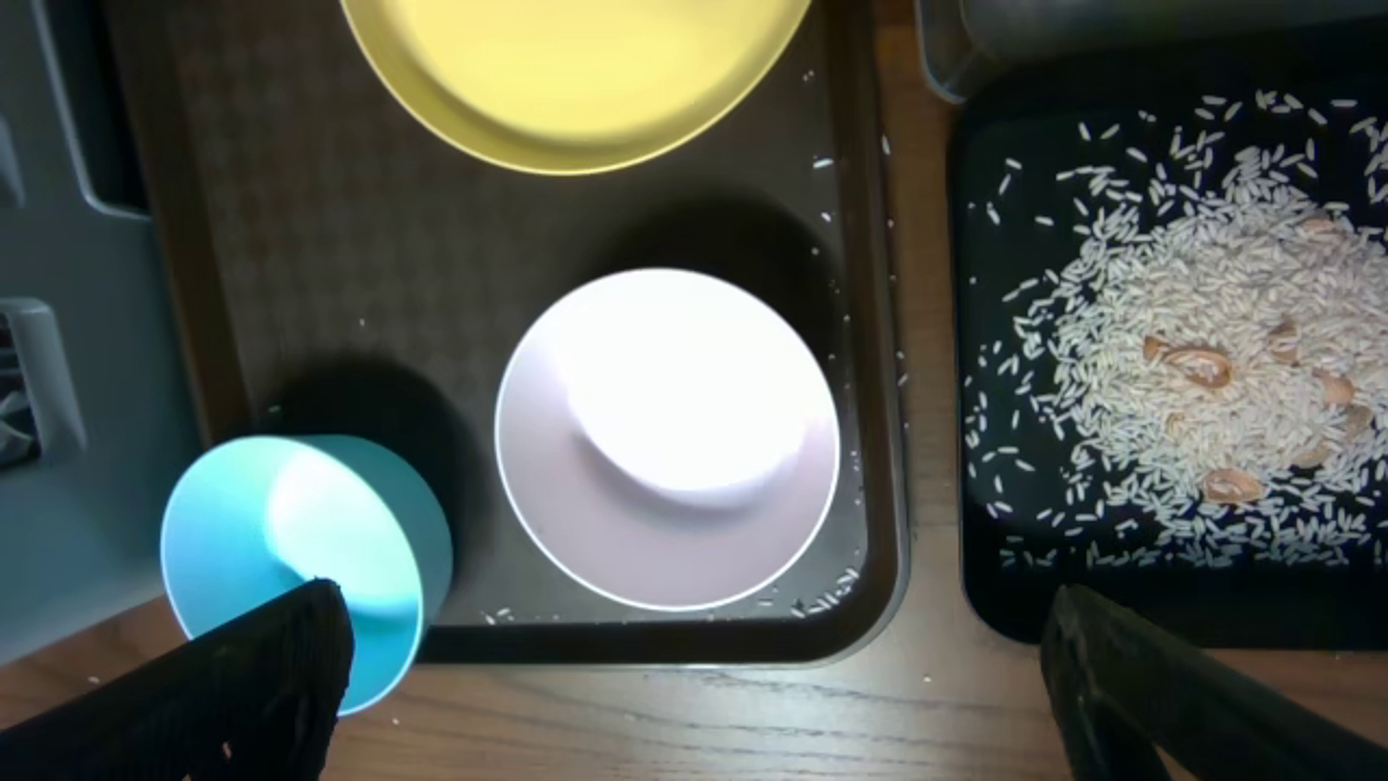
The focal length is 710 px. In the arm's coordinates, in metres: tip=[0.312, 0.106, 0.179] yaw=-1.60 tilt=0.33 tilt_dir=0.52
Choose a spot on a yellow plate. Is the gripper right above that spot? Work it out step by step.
Yellow plate: pixel (560, 85)
Spot straight below the gripper: (773, 415)
Offset right in the picture ≈ -0.084 m
Offset up in the picture ≈ 0.124 m
Picture right, in the arm's axes = (cos(yaw), sin(yaw)) = (cos(-1.60), sin(-1.60)) = (-0.029, -1.000)
Picture up, in the arm's axes = (-sin(yaw), cos(yaw)) = (1.000, -0.029)
Move = offset right × picture right + offset up × picture up = -0.084 × (-0.029, -1.000) + 0.124 × (1.000, -0.029) = (0.126, 0.080) m
Goal = tip + move = (0.312, 0.106) + (0.126, 0.080) = (0.438, 0.186) m
Distance to move = √(0.126² + 0.080²) = 0.149 m
Lined up (within 0.02 m)? 0.149 ≥ 0.02, so no
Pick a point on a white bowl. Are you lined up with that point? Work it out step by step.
White bowl: pixel (666, 419)
Spot straight below the gripper: (773, 415)
Offset right in the picture ≈ -0.043 m
Offset up in the picture ≈ -0.005 m
Picture right, in the arm's axes = (cos(yaw), sin(yaw)) = (cos(-1.60), sin(-1.60)) = (-0.029, -1.000)
Picture up, in the arm's axes = (-sin(yaw), cos(yaw)) = (1.000, -0.029)
Move = offset right × picture right + offset up × picture up = -0.043 × (-0.029, -1.000) + (-0.005) × (1.000, -0.029) = (-0.004, 0.043) m
Goal = tip + move = (0.312, 0.106) + (-0.004, 0.043) = (0.308, 0.149) m
Distance to move = √((-0.004)² + 0.043²) = 0.043 m
Lined up (within 0.02 m)? 0.043 ≥ 0.02, so no
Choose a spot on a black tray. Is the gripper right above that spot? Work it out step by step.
Black tray: pixel (374, 257)
Spot straight below the gripper: (773, 415)
Offset right in the picture ≈ -0.170 m
Offset up in the picture ≈ 0.059 m
Picture right, in the arm's axes = (cos(yaw), sin(yaw)) = (cos(-1.60), sin(-1.60)) = (-0.029, -1.000)
Picture up, in the arm's axes = (-sin(yaw), cos(yaw)) = (1.000, -0.029)
Move = offset right × picture right + offset up × picture up = -0.170 × (-0.029, -1.000) + 0.059 × (1.000, -0.029) = (0.064, 0.168) m
Goal = tip + move = (0.312, 0.106) + (0.064, 0.168) = (0.376, 0.274) m
Distance to move = √(0.064² + 0.168²) = 0.180 m
Lined up (within 0.02 m)? 0.180 ≥ 0.02, so no
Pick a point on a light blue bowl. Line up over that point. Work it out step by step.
Light blue bowl: pixel (224, 567)
Spot straight below the gripper: (773, 415)
Offset right in the picture ≈ -0.239 m
Offset up in the picture ≈ -0.076 m
Picture right, in the arm's axes = (cos(yaw), sin(yaw)) = (cos(-1.60), sin(-1.60)) = (-0.029, -1.000)
Picture up, in the arm's axes = (-sin(yaw), cos(yaw)) = (1.000, -0.029)
Move = offset right × picture right + offset up × picture up = -0.239 × (-0.029, -1.000) + (-0.076) × (1.000, -0.029) = (-0.069, 0.241) m
Goal = tip + move = (0.312, 0.106) + (-0.069, 0.241) = (0.243, 0.347) m
Distance to move = √((-0.069)² + 0.241²) = 0.251 m
Already lined up (within 0.02 m)? 0.251 ≥ 0.02, so no
